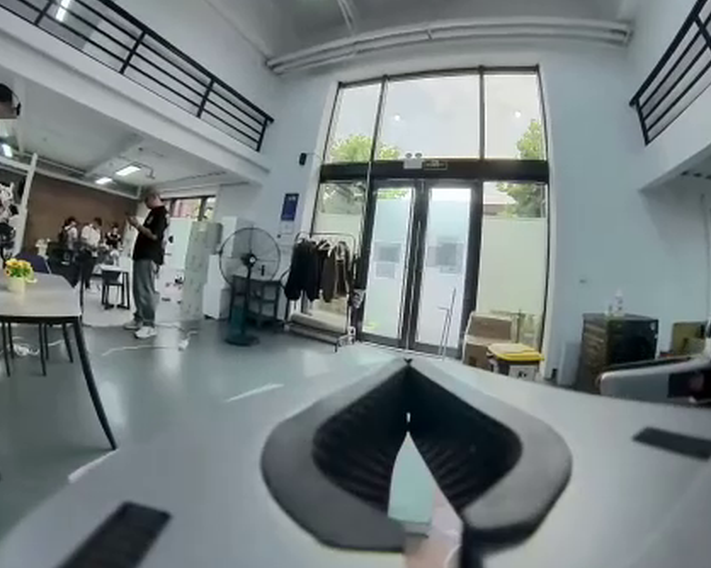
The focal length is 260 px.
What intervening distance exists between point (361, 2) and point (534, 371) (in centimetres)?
580.4

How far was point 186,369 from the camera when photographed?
7.504ft

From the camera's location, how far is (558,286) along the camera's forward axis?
2.427 m

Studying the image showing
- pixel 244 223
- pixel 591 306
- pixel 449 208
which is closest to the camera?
pixel 591 306

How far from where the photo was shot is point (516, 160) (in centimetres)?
266.1

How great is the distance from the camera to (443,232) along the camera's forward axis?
324.2cm

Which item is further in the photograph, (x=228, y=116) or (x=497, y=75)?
(x=228, y=116)

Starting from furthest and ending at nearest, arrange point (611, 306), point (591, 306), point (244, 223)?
point (244, 223), point (591, 306), point (611, 306)

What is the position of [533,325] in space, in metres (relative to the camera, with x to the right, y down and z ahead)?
(2.192, 0.614, 2.788)

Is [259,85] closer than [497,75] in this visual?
No

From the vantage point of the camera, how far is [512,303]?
2.888 meters

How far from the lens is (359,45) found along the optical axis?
302.0 cm

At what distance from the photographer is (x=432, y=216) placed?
3.291 m

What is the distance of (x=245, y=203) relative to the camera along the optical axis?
14.418 feet

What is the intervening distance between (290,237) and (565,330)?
3.956m

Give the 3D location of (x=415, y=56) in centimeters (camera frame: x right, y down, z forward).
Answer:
(82.4, -350.7, 292.3)

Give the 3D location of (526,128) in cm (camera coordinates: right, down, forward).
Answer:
(233.5, -210.3, 259.8)

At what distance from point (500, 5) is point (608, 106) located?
2355 millimetres

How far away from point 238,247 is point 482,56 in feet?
15.253

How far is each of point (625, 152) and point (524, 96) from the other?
1663 millimetres

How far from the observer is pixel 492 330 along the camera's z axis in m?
2.611

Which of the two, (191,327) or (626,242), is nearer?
(626,242)

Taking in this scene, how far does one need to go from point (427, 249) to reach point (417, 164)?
4.044ft
